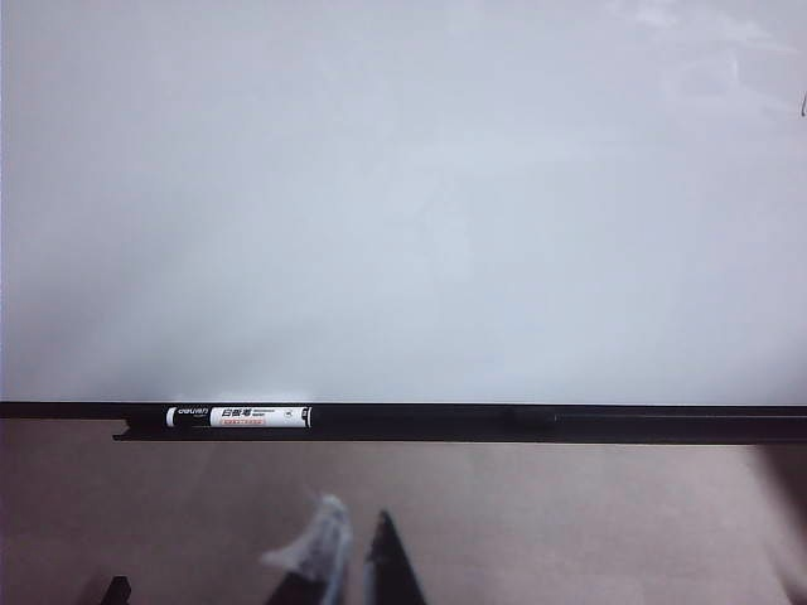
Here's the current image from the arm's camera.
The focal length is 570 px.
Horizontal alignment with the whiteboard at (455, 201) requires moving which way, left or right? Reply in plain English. To line up with the whiteboard, the gripper must shift right.
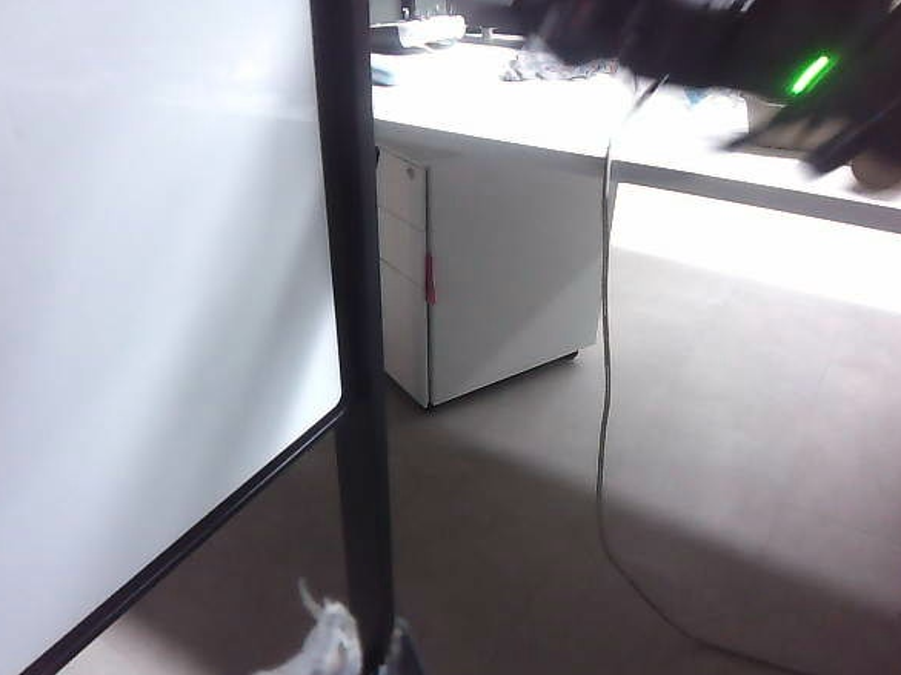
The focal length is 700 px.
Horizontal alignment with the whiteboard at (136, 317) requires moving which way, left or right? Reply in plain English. To line up with the whiteboard, the gripper must shift left.
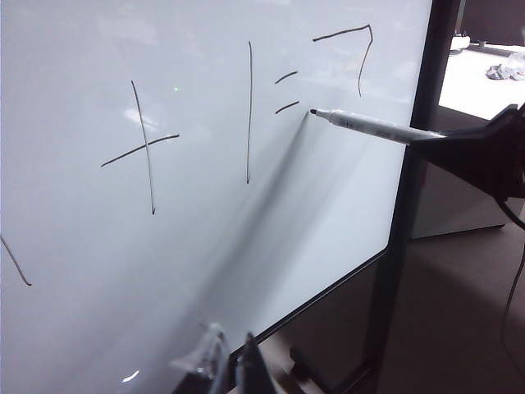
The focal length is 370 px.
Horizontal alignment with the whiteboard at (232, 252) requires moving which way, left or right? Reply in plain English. To line up with the whiteboard, the gripper must shift left.
